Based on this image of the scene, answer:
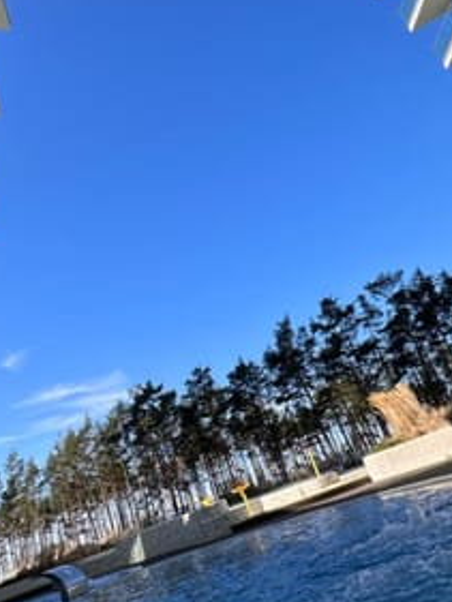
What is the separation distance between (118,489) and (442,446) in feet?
134

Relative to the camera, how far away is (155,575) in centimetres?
2007

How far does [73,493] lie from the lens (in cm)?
5831

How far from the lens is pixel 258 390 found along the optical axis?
176 ft

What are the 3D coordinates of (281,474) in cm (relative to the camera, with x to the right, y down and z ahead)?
(425, 1336, 5369)

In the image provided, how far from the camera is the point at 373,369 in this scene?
53.3 metres

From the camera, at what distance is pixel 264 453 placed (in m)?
54.6

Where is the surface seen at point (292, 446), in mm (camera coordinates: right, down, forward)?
(5343, 11534, 55316)

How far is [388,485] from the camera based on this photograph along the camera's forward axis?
21135 millimetres

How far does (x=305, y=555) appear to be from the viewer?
13670 mm

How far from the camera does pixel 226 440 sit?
54.1m

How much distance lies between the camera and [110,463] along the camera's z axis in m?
55.0

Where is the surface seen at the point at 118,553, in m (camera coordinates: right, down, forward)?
(-4.66, 10.10, 27.45)

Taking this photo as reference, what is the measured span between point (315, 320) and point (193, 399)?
12378 mm

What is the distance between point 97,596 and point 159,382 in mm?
32334
